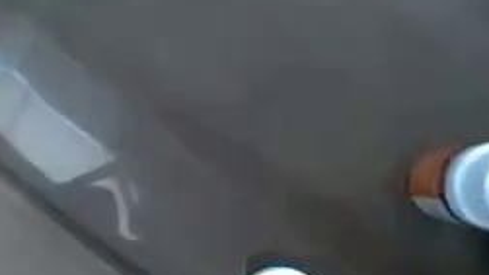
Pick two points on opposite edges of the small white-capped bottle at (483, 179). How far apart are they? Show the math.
True span ≈ 1.7 cm
Edge pixels: (483, 145), (483, 229)
Span in the image = 229 − 145 = 84 px
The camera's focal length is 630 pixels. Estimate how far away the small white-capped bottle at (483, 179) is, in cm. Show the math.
Depth = focal length × true span / span in the image = 630 × 1.7 / 84 = 12.8 cm
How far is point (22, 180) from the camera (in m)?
0.159
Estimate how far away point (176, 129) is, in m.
0.160
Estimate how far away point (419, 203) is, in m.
0.155
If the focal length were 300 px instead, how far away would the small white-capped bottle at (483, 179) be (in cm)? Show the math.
Depth = focal length × true span / span in the image = 300 × 1.7 / 84 = 6.1 cm
